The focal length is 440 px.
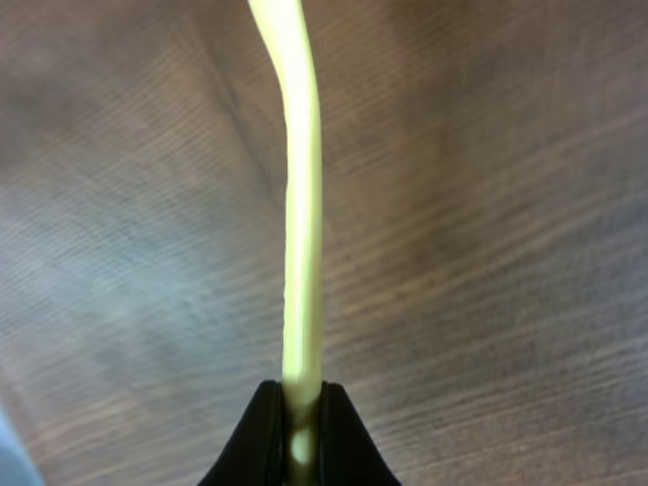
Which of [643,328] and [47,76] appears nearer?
[643,328]

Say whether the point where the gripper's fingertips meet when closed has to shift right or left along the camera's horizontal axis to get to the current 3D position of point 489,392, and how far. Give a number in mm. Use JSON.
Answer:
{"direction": "right", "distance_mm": 50}

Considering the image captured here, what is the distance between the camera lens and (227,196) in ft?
0.419

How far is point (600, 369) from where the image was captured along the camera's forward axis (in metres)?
0.116

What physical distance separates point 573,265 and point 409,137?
52mm

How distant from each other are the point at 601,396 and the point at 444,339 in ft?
0.136

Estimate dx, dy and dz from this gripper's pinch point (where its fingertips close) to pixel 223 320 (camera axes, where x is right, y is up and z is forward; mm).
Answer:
(-26, 11, 40)

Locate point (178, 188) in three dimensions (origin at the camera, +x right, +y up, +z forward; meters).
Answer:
(-0.044, 0.017, 0.130)

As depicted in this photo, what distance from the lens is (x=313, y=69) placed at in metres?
0.117

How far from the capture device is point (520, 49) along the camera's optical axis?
10.8 cm

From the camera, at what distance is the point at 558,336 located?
11.6cm

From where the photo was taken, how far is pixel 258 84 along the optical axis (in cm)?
12.1

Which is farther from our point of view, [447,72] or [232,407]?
[232,407]

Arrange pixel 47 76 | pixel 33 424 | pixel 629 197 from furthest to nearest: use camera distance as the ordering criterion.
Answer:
pixel 33 424, pixel 47 76, pixel 629 197

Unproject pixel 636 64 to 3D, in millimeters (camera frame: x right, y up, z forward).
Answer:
(72, 41, 104)

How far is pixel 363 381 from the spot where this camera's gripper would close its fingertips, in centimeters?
3.8

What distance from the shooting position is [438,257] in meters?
0.119

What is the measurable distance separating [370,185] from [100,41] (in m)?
0.092

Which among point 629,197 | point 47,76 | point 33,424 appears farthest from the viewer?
point 33,424

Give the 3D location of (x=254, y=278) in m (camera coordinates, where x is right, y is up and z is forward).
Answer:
(-0.021, -0.011, 0.130)

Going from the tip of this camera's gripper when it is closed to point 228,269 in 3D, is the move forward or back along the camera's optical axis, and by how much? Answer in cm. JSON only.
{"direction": "forward", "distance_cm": 3.7}

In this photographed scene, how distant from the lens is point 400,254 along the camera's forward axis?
4.76 inches

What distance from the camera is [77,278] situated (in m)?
0.143

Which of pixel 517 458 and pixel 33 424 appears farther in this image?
pixel 33 424

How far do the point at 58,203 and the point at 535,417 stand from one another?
0.158 metres

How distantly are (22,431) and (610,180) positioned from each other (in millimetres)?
208
